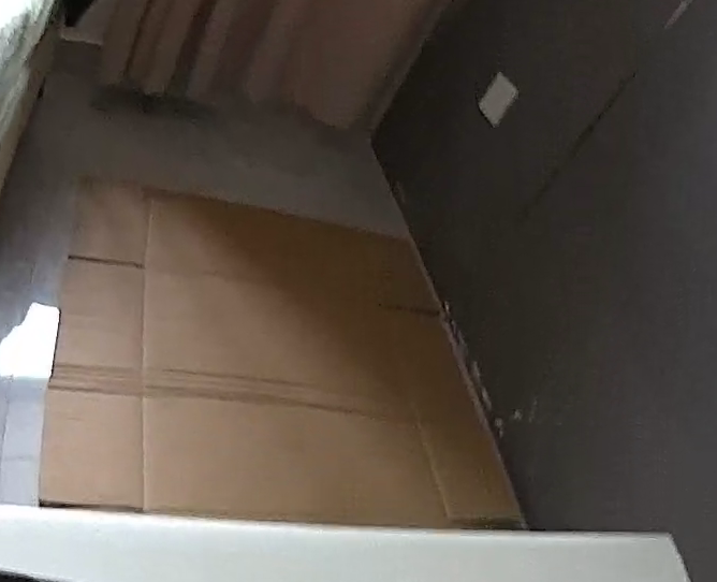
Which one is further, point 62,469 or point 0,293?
point 0,293

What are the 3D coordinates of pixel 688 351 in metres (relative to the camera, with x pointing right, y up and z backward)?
(0.411, -0.055, -0.757)

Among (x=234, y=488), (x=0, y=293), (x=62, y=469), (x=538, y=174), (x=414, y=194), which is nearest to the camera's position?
(x=62, y=469)

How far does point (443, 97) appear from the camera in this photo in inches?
56.51

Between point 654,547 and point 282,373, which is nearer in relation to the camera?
point 654,547

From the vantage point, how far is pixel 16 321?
842 mm

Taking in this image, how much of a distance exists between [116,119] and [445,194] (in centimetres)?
71.4

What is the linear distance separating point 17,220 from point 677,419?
1.025m

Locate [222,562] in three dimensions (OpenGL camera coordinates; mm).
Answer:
(-53, -100, -231)

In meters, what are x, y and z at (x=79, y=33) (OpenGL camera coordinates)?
(-0.618, 0.632, -1.351)

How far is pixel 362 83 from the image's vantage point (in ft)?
4.992

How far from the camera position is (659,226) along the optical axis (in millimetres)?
843

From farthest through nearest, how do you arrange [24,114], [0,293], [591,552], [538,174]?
[538,174] → [24,114] → [0,293] → [591,552]

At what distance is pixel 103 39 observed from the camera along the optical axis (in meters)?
1.319

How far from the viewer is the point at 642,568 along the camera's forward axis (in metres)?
0.320

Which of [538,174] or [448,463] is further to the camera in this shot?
[538,174]

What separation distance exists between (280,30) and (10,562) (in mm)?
1384

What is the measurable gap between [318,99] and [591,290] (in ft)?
2.902

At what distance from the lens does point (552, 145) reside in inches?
42.70

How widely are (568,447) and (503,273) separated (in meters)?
0.345

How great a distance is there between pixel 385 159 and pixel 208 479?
41.25 inches

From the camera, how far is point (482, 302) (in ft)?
3.831

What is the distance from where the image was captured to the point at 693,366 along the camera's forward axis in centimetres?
74.4
